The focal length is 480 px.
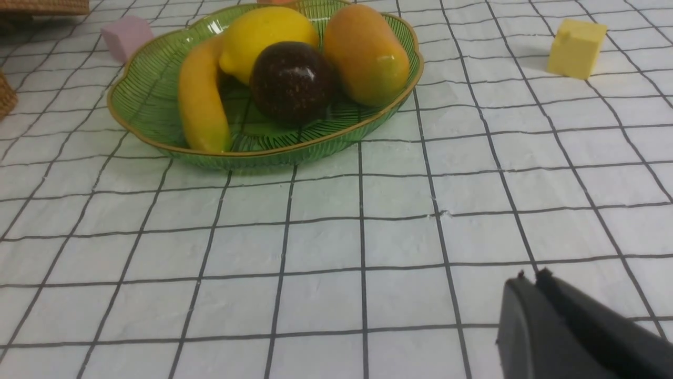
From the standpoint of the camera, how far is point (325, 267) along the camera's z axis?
0.271m

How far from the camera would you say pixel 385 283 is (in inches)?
10.20

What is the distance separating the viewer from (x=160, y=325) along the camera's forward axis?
0.256 metres

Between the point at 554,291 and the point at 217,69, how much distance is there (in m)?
0.357

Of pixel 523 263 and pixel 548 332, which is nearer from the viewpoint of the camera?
pixel 548 332

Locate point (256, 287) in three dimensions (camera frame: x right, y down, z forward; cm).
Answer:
(-5.0, 5.0, 26.7)

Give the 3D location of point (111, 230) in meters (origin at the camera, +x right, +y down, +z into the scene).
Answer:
(-0.154, 0.021, 0.313)

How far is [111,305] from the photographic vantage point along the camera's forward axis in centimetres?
26.9

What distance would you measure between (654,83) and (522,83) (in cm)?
9.6

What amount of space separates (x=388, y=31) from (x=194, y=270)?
21.9cm

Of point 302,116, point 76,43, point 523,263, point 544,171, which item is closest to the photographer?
point 523,263

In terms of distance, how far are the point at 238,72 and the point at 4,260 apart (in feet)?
0.686

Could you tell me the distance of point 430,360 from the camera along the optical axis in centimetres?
22.5

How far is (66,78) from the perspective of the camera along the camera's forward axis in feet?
1.567

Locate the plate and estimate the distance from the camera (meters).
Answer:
(158, 100), 0.412 meters

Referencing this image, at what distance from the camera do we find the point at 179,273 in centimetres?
28.0

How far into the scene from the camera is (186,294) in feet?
0.884

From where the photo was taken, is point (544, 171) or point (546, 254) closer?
point (546, 254)
